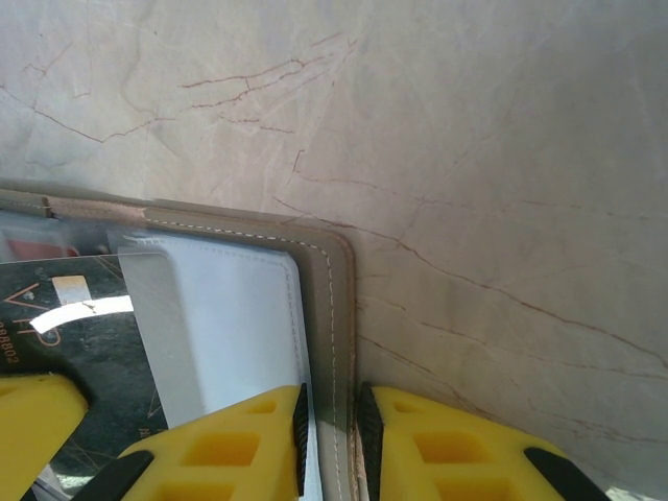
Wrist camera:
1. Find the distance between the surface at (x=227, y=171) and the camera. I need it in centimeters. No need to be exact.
9
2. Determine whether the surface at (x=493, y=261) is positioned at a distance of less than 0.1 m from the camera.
yes
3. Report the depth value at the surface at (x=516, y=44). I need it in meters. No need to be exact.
0.06
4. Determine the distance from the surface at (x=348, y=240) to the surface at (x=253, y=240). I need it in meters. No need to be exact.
0.02
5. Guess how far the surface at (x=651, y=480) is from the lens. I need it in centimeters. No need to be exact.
7
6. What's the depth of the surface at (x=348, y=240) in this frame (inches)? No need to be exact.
3
